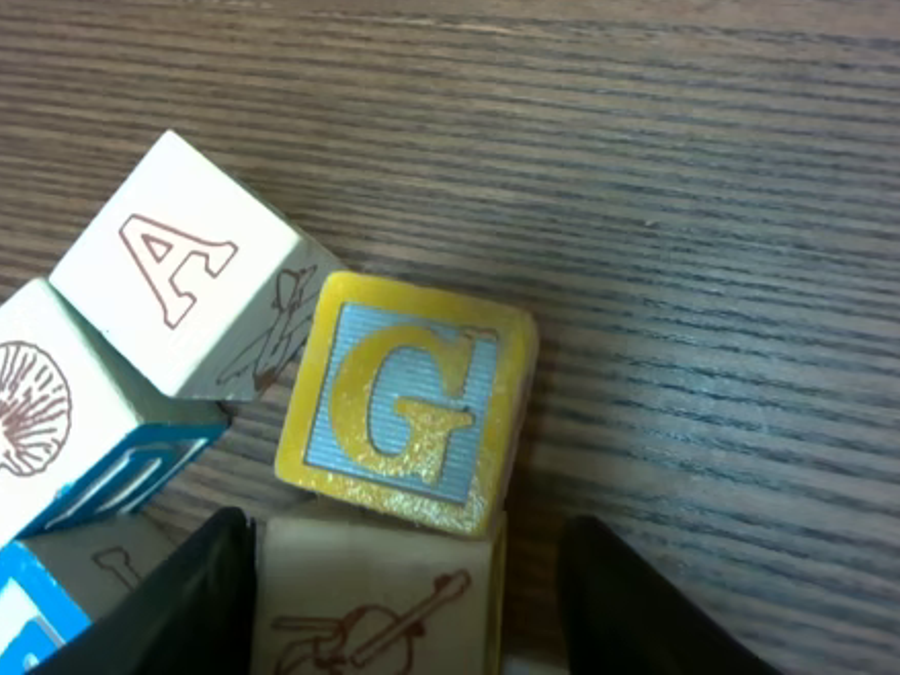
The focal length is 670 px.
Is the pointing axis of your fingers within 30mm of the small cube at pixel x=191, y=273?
No.
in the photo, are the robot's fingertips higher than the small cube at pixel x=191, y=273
No.
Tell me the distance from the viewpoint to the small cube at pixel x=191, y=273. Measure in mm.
About 98mm.
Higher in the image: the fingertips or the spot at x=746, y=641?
The fingertips.
